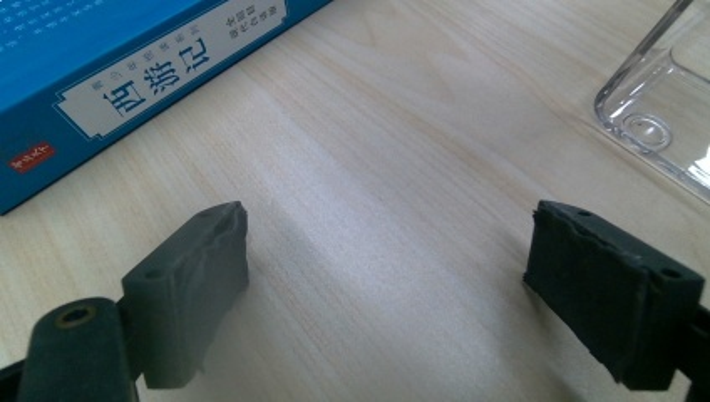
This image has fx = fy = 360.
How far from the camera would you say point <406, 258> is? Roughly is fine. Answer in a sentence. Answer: Point <406, 258> sits about 10 cm away.
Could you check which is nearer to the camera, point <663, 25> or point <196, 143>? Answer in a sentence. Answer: Point <196, 143> is closest.
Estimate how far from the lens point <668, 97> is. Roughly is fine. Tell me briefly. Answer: Roughly 13 cm from the viewpoint.
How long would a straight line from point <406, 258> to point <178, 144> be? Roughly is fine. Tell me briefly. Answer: Around 9 cm, point to point.
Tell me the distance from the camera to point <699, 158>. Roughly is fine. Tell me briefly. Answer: 12 cm from the camera.
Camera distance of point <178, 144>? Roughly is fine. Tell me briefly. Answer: Looks like 12 cm.
